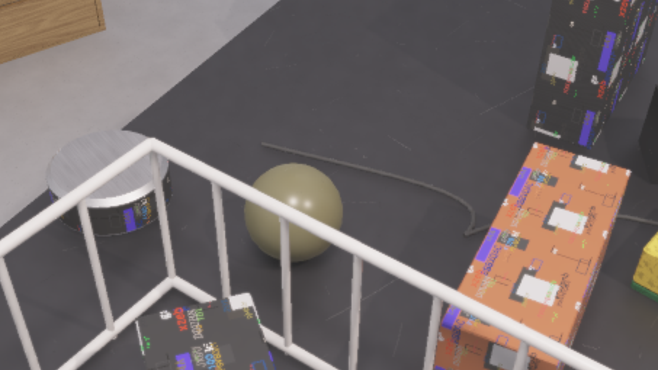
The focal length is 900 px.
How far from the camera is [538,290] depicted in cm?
47.7

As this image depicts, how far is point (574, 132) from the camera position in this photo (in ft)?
2.358

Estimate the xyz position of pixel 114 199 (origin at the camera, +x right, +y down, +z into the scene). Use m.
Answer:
(-0.146, 0.010, 0.616)

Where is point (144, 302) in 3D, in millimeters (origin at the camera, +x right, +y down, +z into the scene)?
(-119, 76, 580)

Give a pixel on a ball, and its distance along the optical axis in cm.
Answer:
(301,196), 57.8 cm

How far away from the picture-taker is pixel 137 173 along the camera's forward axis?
636mm

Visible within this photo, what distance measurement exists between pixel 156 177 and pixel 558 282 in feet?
0.792

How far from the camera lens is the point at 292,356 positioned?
552mm

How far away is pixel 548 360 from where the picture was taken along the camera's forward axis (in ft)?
1.449

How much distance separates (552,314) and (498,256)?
4.8 centimetres

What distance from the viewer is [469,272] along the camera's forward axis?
48.7 cm

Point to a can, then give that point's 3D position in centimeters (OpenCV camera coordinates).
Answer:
[119, 196], at (-14.3, 0.8, 61.7)

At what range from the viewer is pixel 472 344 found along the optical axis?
1.507 feet

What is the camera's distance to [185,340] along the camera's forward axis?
0.478 meters
